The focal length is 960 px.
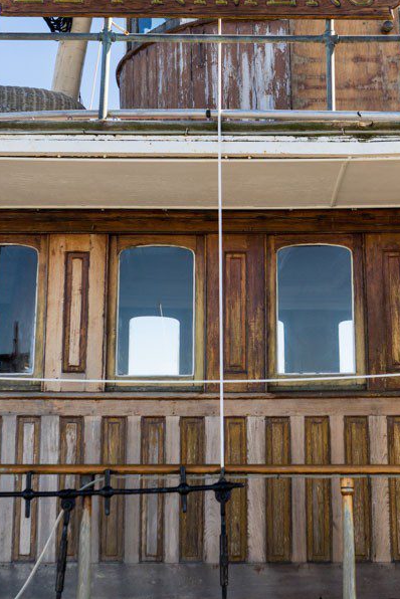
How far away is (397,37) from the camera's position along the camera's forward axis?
6.69 meters

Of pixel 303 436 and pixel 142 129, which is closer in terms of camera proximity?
pixel 142 129

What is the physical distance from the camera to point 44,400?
7763 millimetres

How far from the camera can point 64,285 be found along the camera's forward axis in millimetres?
7917

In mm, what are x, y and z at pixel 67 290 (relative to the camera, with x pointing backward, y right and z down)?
(-7912, -1082, -73)

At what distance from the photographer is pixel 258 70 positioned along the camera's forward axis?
8.13 metres

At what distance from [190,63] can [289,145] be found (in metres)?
2.30

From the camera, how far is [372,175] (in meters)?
6.89

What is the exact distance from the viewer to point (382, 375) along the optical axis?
278 inches

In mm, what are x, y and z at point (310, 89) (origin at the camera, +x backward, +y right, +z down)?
(-8106, 948, -1804)

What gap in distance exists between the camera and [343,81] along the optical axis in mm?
8088

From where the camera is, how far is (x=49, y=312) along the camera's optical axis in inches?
311

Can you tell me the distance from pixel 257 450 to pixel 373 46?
3.56 meters

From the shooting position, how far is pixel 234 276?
789 centimetres

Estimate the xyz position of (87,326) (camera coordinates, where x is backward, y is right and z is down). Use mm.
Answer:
(-7875, -911, 213)

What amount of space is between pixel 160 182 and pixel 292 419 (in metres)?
2.16

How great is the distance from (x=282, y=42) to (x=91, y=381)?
2994 millimetres

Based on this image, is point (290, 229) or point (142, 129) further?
point (290, 229)

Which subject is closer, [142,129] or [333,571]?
[142,129]

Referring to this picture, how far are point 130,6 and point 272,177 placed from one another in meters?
1.59

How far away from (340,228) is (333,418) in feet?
5.04
